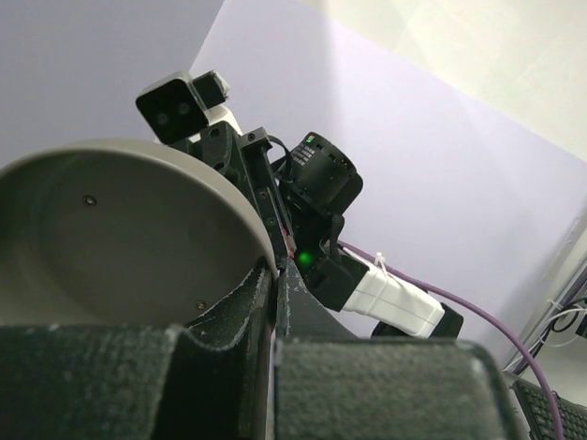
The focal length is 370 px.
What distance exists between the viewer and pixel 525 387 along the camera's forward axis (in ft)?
2.36

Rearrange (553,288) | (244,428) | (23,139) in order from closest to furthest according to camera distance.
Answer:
(244,428), (23,139), (553,288)

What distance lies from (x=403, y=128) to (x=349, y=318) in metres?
0.47

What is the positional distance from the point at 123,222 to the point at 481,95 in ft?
3.01

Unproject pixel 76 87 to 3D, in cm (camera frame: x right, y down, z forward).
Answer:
(-39.3, -24.0, 65.7)

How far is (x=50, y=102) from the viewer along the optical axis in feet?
2.05

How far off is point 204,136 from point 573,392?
96.4 cm

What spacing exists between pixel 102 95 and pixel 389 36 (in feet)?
2.15

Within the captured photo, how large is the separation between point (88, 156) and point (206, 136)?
11.4 centimetres

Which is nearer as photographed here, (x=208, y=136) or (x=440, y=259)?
(x=208, y=136)

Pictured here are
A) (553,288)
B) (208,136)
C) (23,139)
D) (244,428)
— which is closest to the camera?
(244,428)

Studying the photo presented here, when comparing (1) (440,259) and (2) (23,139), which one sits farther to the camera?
(1) (440,259)

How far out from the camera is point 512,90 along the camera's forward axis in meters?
0.85

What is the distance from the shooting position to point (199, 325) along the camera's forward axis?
81mm

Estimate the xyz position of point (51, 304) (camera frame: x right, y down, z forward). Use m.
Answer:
(-0.106, 0.037, 0.158)

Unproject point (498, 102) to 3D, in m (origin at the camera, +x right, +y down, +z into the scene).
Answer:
(0.481, -0.276, 0.854)

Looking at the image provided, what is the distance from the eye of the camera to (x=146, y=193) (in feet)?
0.48

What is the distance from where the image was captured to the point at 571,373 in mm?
787

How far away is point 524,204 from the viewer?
836mm

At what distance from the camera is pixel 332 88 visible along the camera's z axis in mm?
867

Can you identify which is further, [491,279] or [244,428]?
[491,279]

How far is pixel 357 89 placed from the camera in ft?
2.83

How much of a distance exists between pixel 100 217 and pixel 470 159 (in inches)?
33.81
